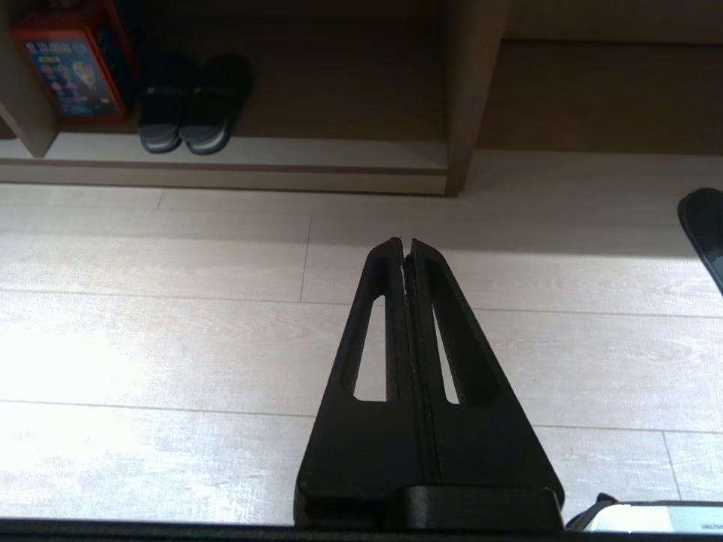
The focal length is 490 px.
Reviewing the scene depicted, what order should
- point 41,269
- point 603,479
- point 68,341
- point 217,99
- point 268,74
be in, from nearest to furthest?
point 603,479 → point 68,341 → point 41,269 → point 217,99 → point 268,74

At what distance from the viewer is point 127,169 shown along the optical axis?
38.15 inches

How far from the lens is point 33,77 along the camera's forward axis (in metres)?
0.91

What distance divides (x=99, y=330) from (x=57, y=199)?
33.9 centimetres

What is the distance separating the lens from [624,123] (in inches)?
43.30

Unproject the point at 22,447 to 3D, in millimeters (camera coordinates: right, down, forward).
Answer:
(-511, 267, 731)

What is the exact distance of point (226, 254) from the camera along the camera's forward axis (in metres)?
0.93

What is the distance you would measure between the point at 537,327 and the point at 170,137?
0.77 metres

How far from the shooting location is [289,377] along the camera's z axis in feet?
2.60

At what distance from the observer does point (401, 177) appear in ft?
3.14

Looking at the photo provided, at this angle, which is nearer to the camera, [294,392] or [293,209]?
[294,392]

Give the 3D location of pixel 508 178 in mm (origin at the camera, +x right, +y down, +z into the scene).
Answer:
(306, -193, 1021)

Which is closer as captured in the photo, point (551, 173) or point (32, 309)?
point (32, 309)

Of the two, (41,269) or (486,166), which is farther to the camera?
(486,166)

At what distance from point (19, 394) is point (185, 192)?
467 millimetres

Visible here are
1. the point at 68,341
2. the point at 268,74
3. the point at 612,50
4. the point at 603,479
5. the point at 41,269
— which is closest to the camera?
the point at 603,479

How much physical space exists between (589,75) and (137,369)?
118.2 centimetres

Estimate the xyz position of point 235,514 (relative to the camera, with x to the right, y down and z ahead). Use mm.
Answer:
(-176, 340, 679)

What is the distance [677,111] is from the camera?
112.1 centimetres

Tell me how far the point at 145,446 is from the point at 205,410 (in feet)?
0.32

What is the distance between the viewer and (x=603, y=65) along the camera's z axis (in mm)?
1208

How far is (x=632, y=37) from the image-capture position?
48.21 inches

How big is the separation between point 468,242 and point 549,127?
0.38 metres
